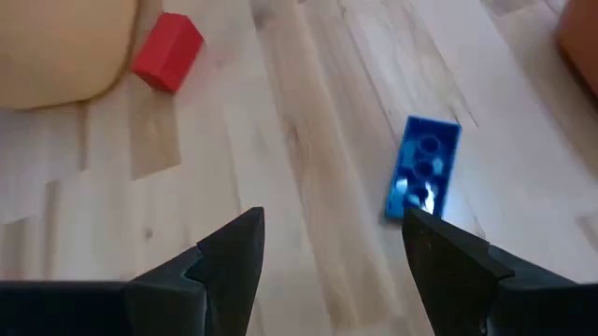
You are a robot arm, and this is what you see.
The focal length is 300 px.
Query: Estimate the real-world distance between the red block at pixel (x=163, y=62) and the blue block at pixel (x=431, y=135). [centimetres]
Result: 21.5 cm.
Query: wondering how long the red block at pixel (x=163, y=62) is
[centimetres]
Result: 6.5 cm.
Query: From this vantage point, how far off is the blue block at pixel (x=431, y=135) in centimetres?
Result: 18.7 cm.
